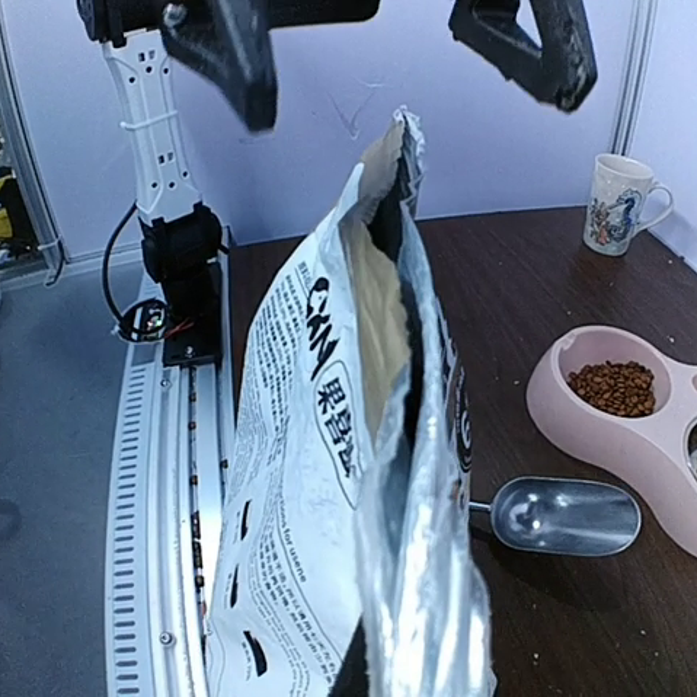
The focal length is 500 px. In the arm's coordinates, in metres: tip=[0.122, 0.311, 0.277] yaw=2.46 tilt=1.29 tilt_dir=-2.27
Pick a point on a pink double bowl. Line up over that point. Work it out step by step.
Pink double bowl: at (652, 453)
Spot straight below the gripper: below the image
Gap right in the image ≈ 0.229 m
Gap up in the image ≈ 0.199 m
Image right, in the arm's axes = (cos(yaw), sin(yaw)) = (cos(2.46), sin(2.46)) = (-0.777, 0.630)
Image up, in the arm's axes = (-sin(yaw), cos(yaw)) = (-0.630, -0.777)
Move = gap right × image right + gap up × image up = 0.229 × (-0.777, 0.630) + 0.199 × (-0.630, -0.777) = (-0.303, -0.010) m
Target = tip + move = (0.122, 0.311) + (-0.303, -0.010) = (-0.181, 0.301) m
Length of the move = √((-0.303)² + (-0.010)²) = 0.303 m
Lined up before the move (within 0.02 m)? 0.303 ≥ 0.02, so no
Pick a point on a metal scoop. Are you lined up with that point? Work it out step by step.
Metal scoop: at (544, 515)
Spot straight below the gripper: below the image
Gap right in the image ≈ 0.117 m
Gap up in the image ≈ 0.148 m
Image right, in the arm's axes = (cos(yaw), sin(yaw)) = (cos(2.46), sin(2.46)) = (-0.777, 0.630)
Image up, in the arm's axes = (-sin(yaw), cos(yaw)) = (-0.630, -0.777)
Move = gap right × image right + gap up × image up = 0.117 × (-0.777, 0.630) + 0.148 × (-0.630, -0.777) = (-0.184, -0.041) m
Target = tip + move = (0.122, 0.311) + (-0.184, -0.041) = (-0.062, 0.270) m
Length of the move = √((-0.184)² + (-0.041)²) = 0.189 m
Lined up (within 0.02 m)? 0.189 ≥ 0.02, so no
